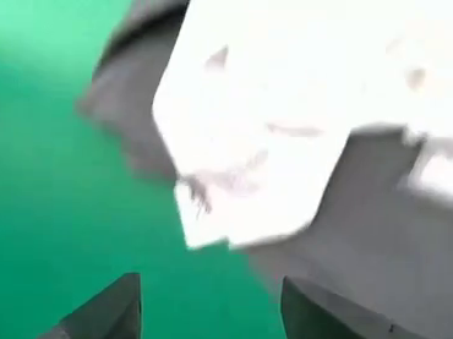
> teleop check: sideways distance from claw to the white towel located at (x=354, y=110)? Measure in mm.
right: 71 mm
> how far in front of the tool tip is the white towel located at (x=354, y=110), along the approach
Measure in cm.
~9.3 cm
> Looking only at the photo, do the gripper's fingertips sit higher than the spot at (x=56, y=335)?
yes
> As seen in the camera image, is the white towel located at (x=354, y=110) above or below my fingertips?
above
